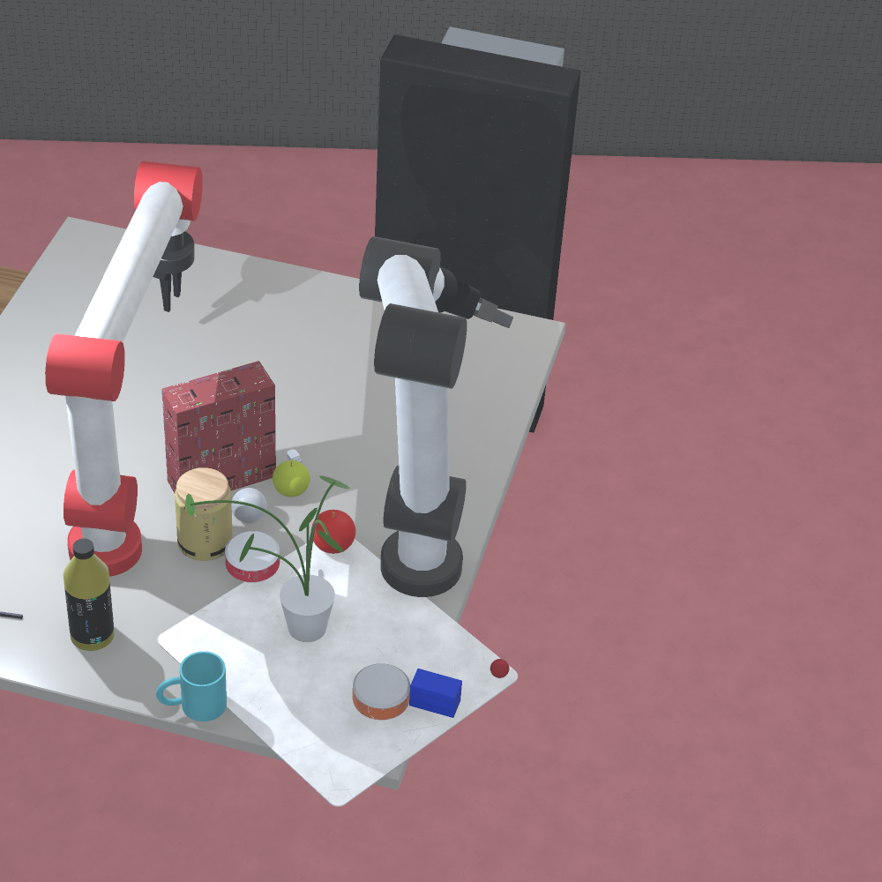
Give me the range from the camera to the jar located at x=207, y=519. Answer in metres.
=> roughly 3.16m
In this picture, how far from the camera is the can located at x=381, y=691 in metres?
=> roughly 3.01m
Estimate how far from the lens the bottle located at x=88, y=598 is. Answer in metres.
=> roughly 3.01m
